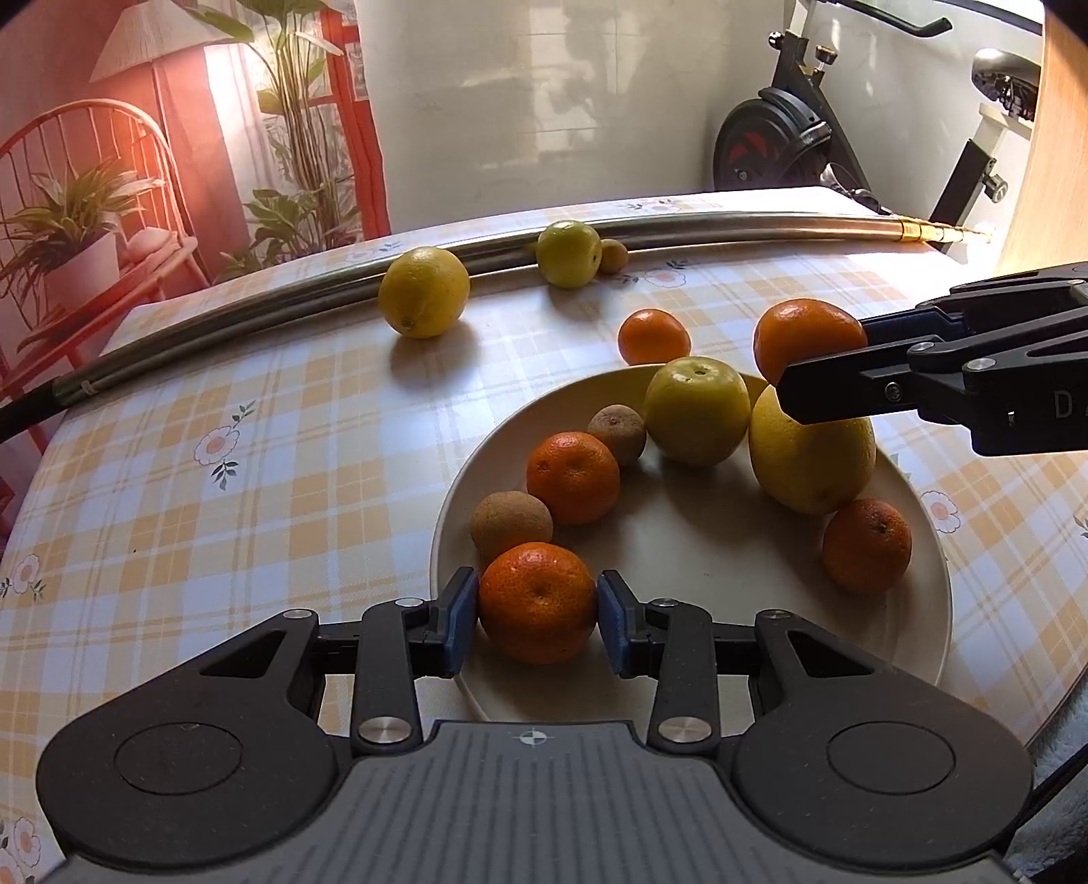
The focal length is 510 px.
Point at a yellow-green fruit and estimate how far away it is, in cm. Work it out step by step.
Location: (698, 409)
Edge pixels: (676, 461), (717, 359)
Size in pixels = √((717 − 676)² + (461 − 359)²) = 110 px
Real size ≈ 4.6 cm
Distance = focal length × real size / size in pixels = 510 × 4.6 / 110 = 21.3 cm
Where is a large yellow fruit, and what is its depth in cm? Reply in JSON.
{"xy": [813, 463], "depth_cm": 16.8}
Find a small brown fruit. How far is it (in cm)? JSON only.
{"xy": [614, 257], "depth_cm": 34.5}
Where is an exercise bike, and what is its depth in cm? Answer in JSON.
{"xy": [783, 150], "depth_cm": 99.2}
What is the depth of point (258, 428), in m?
0.26
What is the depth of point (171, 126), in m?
0.54
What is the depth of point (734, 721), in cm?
14.0
